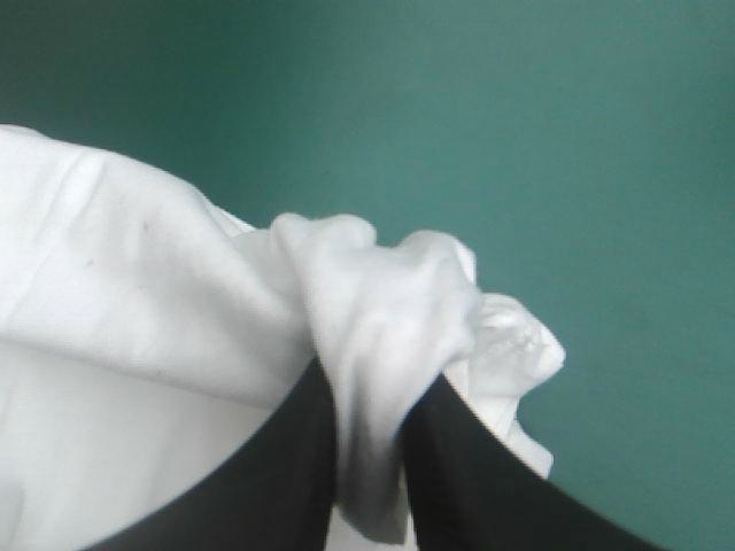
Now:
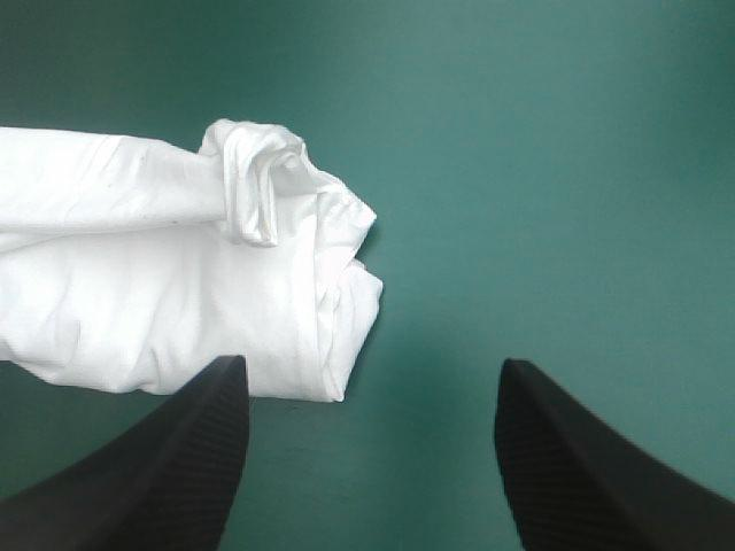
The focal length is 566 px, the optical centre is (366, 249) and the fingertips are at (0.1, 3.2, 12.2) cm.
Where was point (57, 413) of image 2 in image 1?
out of view
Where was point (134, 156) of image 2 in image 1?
[132, 214]
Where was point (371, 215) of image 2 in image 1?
[556, 354]
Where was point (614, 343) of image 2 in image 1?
out of view
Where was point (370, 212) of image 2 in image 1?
[555, 350]
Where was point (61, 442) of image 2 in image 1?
out of view
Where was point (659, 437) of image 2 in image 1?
out of view
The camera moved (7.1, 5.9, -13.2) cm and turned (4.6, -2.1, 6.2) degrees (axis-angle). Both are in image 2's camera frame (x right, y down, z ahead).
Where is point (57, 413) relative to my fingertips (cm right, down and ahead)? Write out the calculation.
In image 1: out of view, so can't triangulate
Estimated depth ≈ 31.6 cm
Right of the camera ≈ -17.0 cm
Down from the camera ≈ 9.1 cm
From the fingertips = (right, down, depth) - fingertips = (-17.0, 9.1, 31.6) - (0.1, 3.2, 12.2) = (-17.1, 5.9, 19.4) cm
Between the fingers? no
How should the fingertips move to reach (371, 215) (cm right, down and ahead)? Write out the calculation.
In image 1: (556, 354)
Lens distortion: small
Corrected for the turn = (556, 354) rotated by (-4.6, 2.1, -6.2) degrees = (596, 380)
Parallax in x = 596 - 371 = 225 px
Pixels from centre = 596 - 366 = 230 px
Depth = (focal length × move right - pixels from centre × move ahead) / parallax = (566 × 7.1 - 230 × (-13.2)) / 225 = (4018.6 - (-3036)) / 225 = 7054.6 / 225 = 31.4 cm
Right of the camera = (x - centre x) × depth / focal length = (371 - 366) × 31.4 / 566 = 0.3 cm
Down from the camera = (y - centre y) × depth / focal length = (215 - 249) × 31.4 / 566 = -1.9 cm
From the fingertips = (right, down, depth) - fingertips = (0.3, -1.9, 31.4) - (0.1, 3.2, 12.2) = (0.2, -5.1, 19.2) cm
Between the fingers? no
